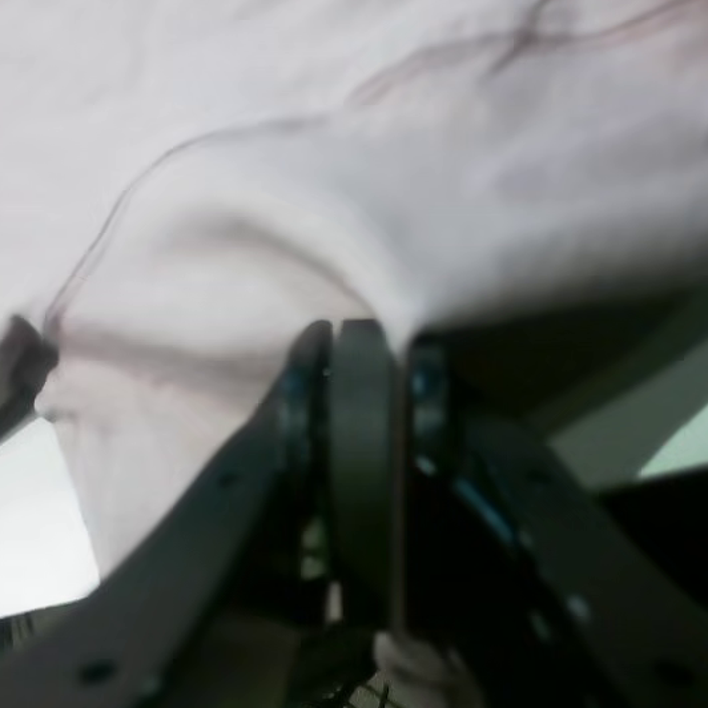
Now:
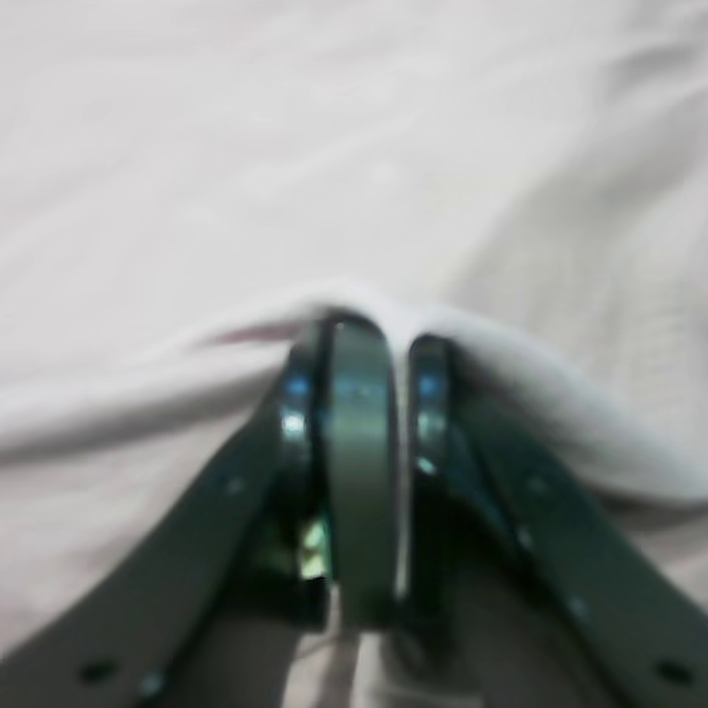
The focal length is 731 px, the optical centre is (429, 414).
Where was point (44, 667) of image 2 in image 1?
on the gripper
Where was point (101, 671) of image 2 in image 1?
on the gripper
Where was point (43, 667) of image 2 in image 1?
on the gripper
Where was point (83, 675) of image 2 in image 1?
on the gripper
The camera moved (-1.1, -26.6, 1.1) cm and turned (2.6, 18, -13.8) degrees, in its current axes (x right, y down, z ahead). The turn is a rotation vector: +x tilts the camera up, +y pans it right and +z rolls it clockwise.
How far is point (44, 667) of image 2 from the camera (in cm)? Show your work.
Match in image 1: it moves with the camera, so can't triangulate
Estimated depth ~ 5.9 cm
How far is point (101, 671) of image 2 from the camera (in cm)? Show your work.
Match in image 1: it moves with the camera, so can't triangulate
Estimated depth ~ 5.9 cm
